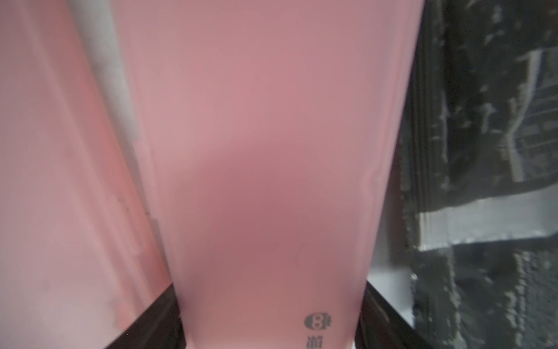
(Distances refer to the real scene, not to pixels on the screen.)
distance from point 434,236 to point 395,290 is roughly 4.7 cm
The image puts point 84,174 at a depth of 8.1 cm.
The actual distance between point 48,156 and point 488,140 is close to 17.3 cm.
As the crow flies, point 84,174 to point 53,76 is 3.5 cm.
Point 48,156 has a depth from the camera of 7.8 cm.
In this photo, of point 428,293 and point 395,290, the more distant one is point 395,290.
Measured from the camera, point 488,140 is 7.5 cm away.
